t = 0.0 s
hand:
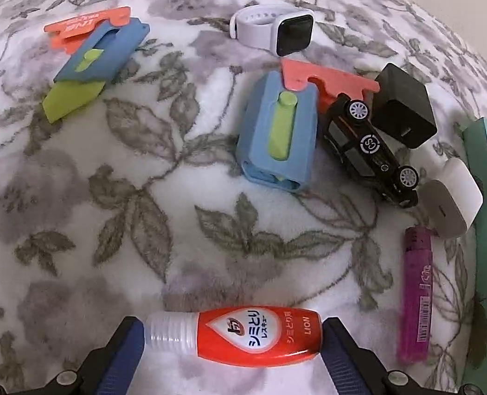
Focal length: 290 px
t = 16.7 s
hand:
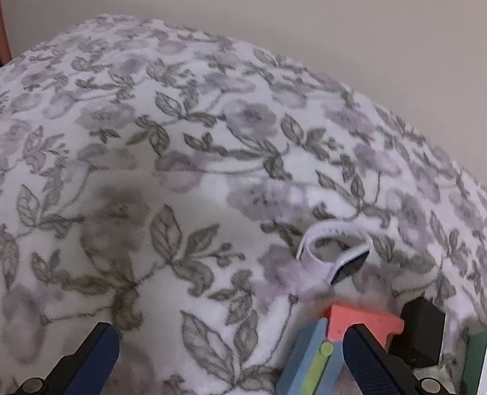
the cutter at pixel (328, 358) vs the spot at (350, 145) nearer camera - The cutter at pixel (328, 358)
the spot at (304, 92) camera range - 37.5cm
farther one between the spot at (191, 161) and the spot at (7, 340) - The spot at (191, 161)
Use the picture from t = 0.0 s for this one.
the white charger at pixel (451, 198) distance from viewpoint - 14.2cm
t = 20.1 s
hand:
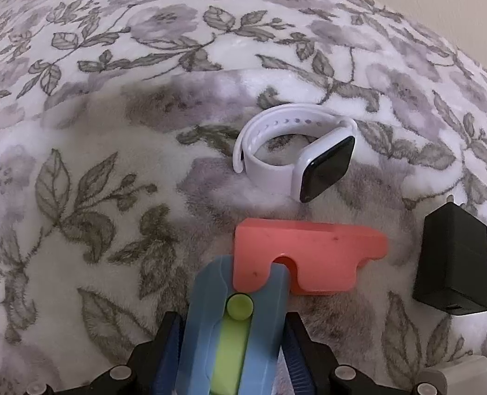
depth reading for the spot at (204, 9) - 22.0cm
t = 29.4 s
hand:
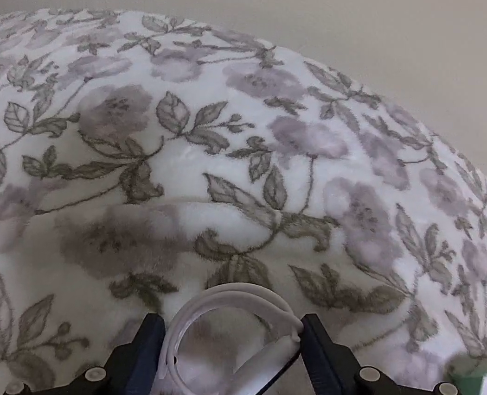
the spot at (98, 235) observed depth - 14.5cm
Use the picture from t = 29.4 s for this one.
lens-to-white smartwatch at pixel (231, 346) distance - 13.3cm
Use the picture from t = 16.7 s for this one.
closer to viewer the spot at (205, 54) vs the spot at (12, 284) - The spot at (12, 284)
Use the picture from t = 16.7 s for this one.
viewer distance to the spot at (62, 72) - 35.3cm
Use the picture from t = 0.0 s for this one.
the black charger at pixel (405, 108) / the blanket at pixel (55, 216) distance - 21.3cm
